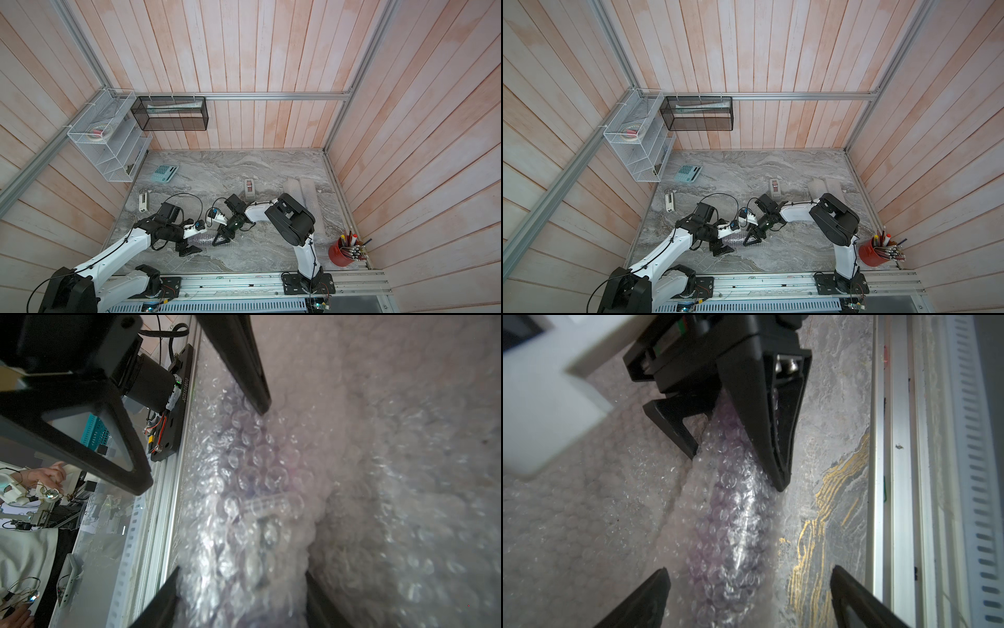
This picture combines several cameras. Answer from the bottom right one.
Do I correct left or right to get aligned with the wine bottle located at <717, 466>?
left
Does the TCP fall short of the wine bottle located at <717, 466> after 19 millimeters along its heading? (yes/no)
Yes
